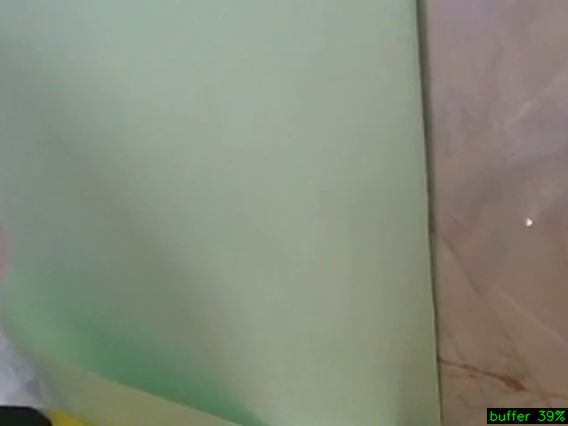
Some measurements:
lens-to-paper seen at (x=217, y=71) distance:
9 cm.
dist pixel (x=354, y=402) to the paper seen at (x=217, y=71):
4 cm.
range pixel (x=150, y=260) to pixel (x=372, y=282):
4 cm.
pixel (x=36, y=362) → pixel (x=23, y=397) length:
3 cm.
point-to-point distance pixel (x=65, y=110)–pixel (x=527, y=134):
7 cm.
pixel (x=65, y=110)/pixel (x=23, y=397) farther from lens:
Pixel (x=23, y=397).
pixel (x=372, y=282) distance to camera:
9 cm.
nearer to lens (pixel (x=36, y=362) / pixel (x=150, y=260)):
Pixel (x=150, y=260).
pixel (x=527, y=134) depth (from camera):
6 cm.
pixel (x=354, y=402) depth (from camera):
10 cm.
